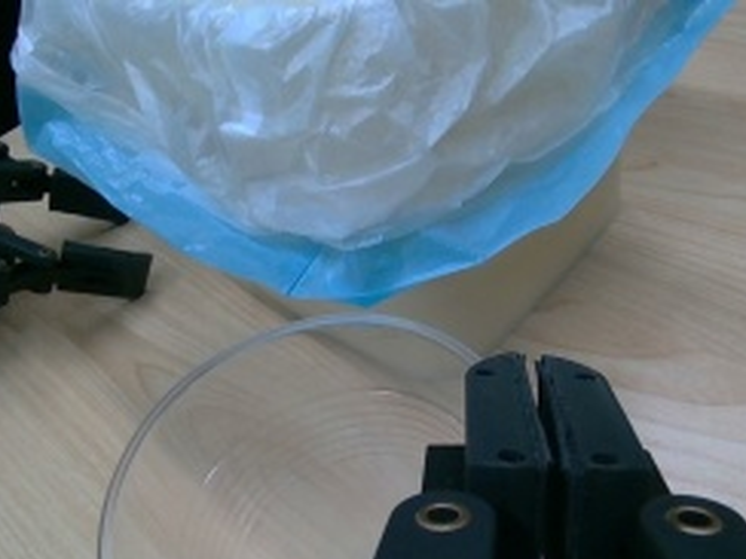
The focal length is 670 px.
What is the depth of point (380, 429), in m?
0.257
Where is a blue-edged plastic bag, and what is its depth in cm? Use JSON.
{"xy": [340, 142], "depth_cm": 15.3}
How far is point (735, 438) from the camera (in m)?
0.222
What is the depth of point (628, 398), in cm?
24.0
